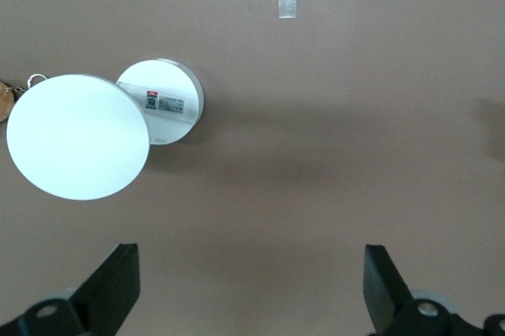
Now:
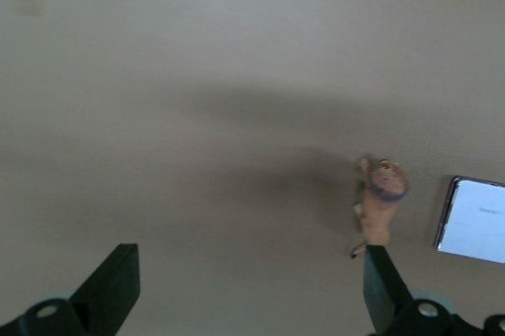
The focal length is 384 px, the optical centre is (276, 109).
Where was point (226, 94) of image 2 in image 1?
[422, 62]
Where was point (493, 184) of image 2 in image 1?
out of view
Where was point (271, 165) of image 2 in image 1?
[453, 113]
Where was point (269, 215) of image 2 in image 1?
[450, 151]
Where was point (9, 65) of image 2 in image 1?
[265, 51]
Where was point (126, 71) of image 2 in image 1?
[350, 50]
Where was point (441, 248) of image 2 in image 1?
out of view
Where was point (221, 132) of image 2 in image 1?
[418, 91]
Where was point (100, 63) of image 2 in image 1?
[331, 46]
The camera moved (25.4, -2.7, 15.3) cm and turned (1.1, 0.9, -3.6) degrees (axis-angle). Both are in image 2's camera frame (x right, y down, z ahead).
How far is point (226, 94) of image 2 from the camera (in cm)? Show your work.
Same point in image 1: (422, 62)
Lens distortion: small
Without the rotation = (422, 62) rotated by (-1.1, -0.9, 3.6) degrees = (417, 79)
Shift in x = 417 - 226 = 191 px
Pixels from centre = 417 - 276 = 141 px
Depth = (focal length · move right - pixels from centre · move ahead) / shift = (384 · 25.4 - 141 · 15.3) / 191 = (9753.6 - 2157.3) / 191 = 7596.3 / 191 = 39.8 cm
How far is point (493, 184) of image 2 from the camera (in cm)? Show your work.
Same point in image 1: out of view, so can't triangulate
Depth ≈ 40.8 cm
